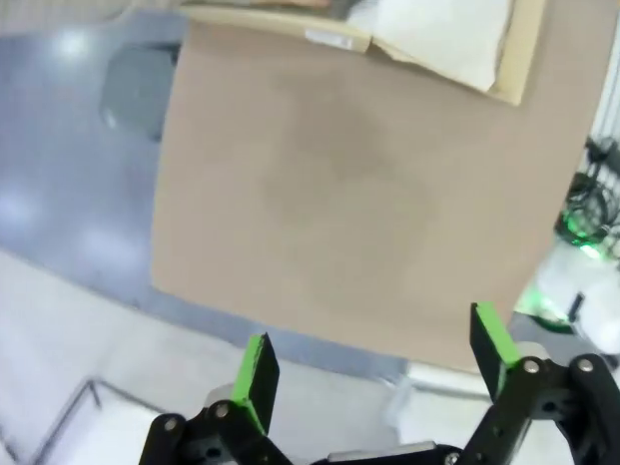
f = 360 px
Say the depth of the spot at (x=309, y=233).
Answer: Looks like 20.4 inches.
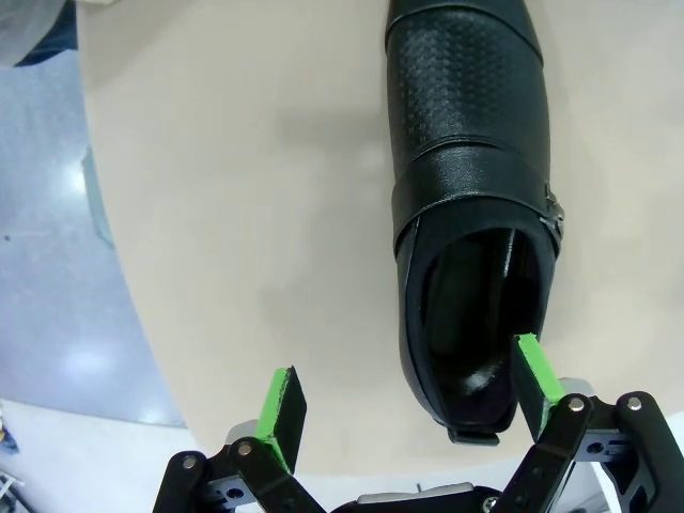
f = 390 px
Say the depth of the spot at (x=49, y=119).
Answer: Looks like 44.6 inches.
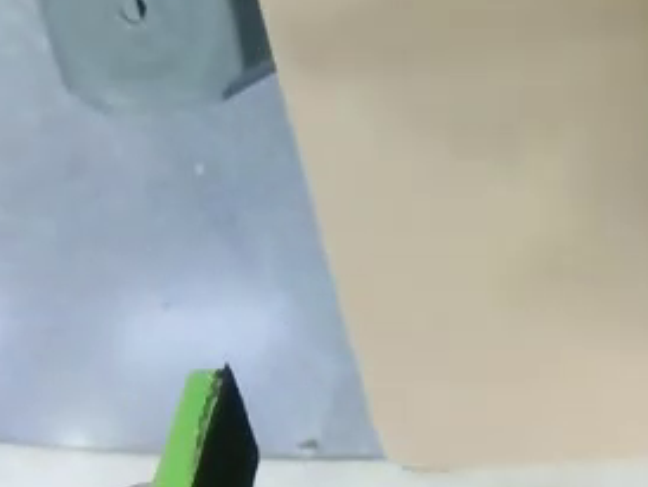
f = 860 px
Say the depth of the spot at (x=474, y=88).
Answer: Looks like 16.4 inches.
